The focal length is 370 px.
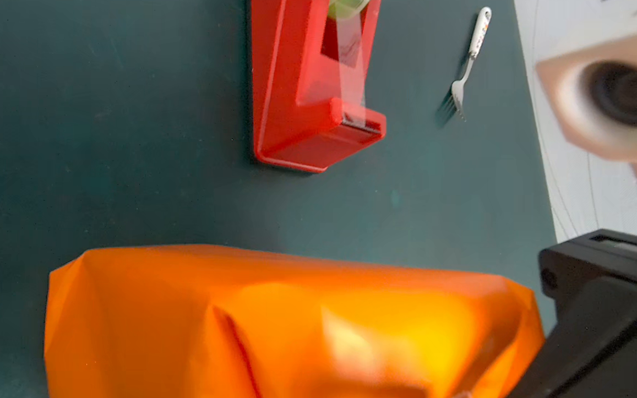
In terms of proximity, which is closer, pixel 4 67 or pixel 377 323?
pixel 377 323

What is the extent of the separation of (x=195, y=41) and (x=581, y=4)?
59.2 cm

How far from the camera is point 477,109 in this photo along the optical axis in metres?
0.469

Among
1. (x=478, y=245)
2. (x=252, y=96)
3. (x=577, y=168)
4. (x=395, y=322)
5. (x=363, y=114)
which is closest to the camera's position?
(x=395, y=322)

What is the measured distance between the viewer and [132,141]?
184 mm

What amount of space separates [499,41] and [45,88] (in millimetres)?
548

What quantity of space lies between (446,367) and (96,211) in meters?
0.160

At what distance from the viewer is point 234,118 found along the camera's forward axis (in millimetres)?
231

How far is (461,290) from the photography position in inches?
4.71

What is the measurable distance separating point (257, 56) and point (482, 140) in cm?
32.8

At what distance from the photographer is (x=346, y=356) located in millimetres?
84

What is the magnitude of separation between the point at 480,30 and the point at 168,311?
1.656 ft

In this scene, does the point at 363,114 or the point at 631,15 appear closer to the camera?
the point at 631,15

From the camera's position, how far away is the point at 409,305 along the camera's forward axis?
0.336 feet

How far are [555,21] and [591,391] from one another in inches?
25.20

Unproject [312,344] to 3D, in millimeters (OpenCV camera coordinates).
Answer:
(-2, 30, 80)

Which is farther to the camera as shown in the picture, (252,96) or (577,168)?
(577,168)

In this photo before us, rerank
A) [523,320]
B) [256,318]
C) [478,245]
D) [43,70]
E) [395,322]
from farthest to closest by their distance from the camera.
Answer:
[478,245] → [43,70] → [523,320] → [395,322] → [256,318]

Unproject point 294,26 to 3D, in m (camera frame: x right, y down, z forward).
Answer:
(-0.015, -0.089, 0.215)

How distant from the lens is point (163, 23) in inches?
8.17

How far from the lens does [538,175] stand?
586mm

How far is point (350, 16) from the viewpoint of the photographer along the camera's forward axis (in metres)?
0.218

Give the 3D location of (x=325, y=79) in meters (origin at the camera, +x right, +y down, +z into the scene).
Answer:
(0.002, -0.061, 0.215)
